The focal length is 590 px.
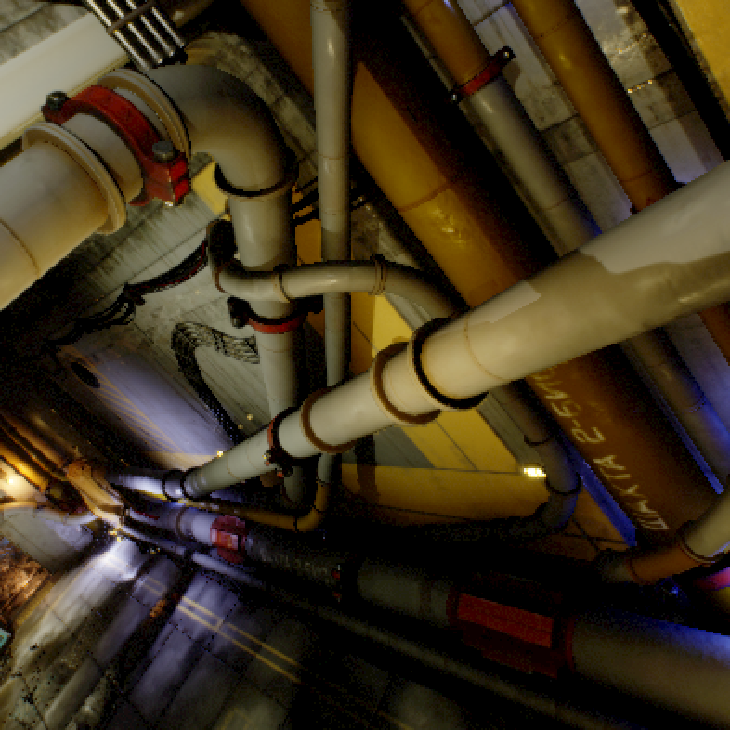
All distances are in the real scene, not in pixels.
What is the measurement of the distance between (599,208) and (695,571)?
3.50 m

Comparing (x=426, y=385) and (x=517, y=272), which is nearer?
(x=426, y=385)

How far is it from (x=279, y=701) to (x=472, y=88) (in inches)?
353

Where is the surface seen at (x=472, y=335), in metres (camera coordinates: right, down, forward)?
(0.60, -0.18, 3.55)

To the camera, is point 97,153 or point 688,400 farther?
point 688,400

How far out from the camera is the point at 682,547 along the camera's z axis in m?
4.99

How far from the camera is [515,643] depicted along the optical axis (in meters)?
6.89

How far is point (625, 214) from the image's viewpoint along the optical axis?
4320mm

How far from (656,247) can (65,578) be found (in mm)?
20286

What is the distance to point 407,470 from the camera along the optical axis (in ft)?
26.6

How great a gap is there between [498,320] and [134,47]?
8.89ft

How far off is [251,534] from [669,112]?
398 inches

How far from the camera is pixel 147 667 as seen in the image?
39.1ft

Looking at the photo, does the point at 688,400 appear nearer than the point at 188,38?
No

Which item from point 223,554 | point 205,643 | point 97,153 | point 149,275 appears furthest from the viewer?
point 223,554

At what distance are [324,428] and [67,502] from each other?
653 inches

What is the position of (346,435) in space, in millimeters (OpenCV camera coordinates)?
(-194, 611, 5293)

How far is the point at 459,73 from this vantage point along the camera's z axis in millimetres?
3639

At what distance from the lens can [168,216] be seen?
645 centimetres

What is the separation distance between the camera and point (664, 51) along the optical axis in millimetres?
3354

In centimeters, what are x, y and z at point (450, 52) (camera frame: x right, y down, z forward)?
(50, -189, 357)

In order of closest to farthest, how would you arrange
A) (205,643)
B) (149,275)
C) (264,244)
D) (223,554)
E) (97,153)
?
(97,153) < (264,244) < (149,275) < (205,643) < (223,554)

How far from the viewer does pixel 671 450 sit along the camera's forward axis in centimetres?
529
